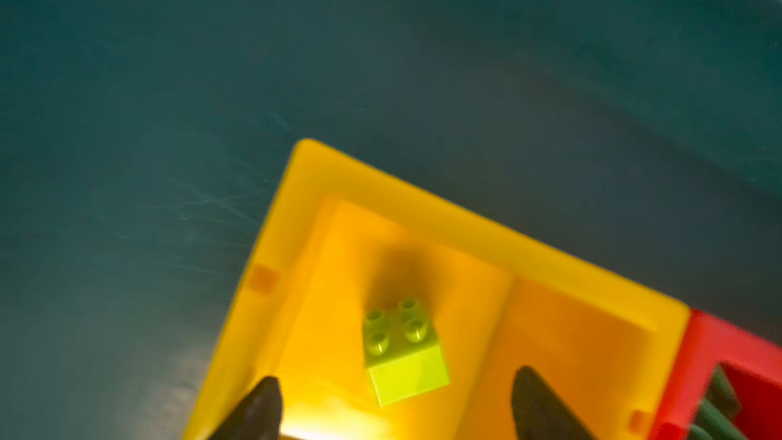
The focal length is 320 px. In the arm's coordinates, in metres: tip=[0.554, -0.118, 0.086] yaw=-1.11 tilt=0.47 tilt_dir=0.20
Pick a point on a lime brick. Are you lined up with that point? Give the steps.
Lime brick: pixel (405, 357)
Spot straight below the gripper: (376, 287)
Gap right in the image ~ 0.009 m
Gap up in the image ~ -0.015 m
Image right, in the arm's axes = (cos(yaw), sin(yaw)) = (cos(-1.11), sin(-1.11)) = (0.445, -0.896)
Image up, in the arm's axes = (-sin(yaw), cos(yaw)) = (0.896, 0.445)
Move = gap right * image right + gap up * image up = 0.009 * (0.445, -0.896) + (-0.015) * (0.896, 0.445) = (-0.009, -0.015) m
Goal = tip + move = (0.554, -0.118) + (-0.009, -0.015) = (0.545, -0.133) m
Distance to move = sqrt((-0.009)**2 + (-0.015)**2) = 0.017 m
Lined up (within 0.02 m)? 0.017 < 0.02, so yes
